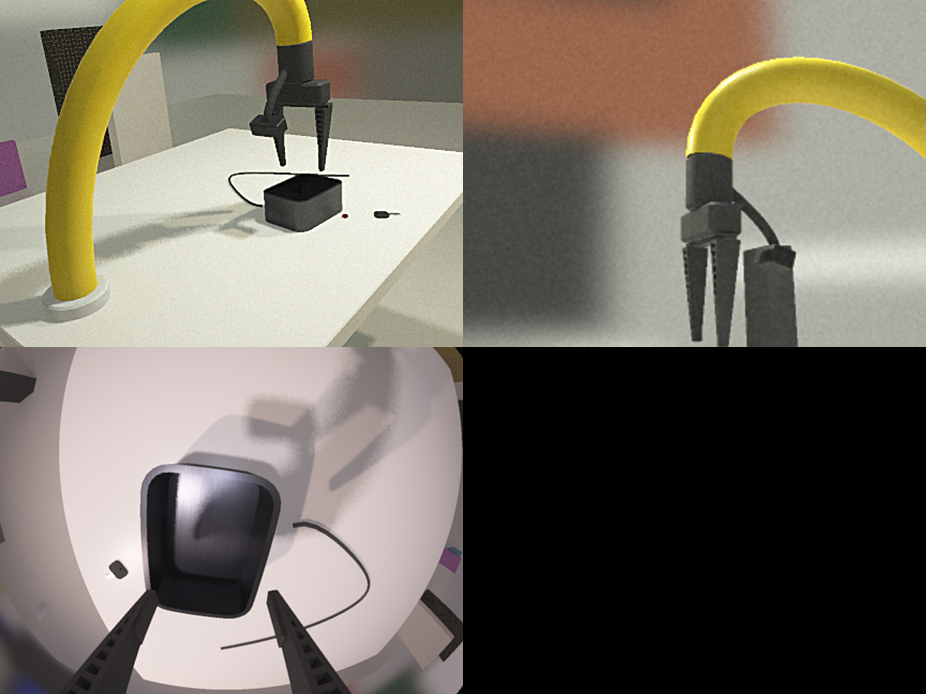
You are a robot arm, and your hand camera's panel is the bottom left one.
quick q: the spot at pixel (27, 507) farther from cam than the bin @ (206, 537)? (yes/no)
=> yes
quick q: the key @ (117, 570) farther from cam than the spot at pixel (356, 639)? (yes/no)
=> no
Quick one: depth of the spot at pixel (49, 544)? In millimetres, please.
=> Close to 894 mm.
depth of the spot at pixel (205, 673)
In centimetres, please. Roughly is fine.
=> 30 cm or so.
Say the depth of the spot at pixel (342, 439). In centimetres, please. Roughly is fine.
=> Around 16 cm.
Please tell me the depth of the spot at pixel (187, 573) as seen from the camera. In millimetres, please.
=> Looks like 198 mm.
